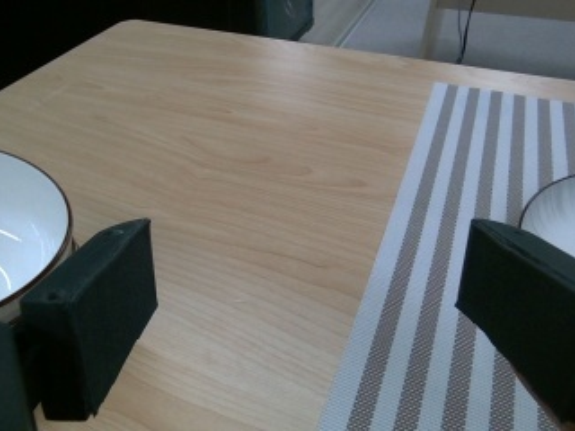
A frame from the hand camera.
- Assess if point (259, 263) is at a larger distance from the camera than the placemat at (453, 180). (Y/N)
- N
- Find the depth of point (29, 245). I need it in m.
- 0.185 m
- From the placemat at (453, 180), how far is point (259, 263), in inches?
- 7.1 in
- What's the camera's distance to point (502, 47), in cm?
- 189.4 cm
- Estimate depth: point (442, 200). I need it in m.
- 0.319 m
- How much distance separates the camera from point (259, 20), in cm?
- 147.6 cm
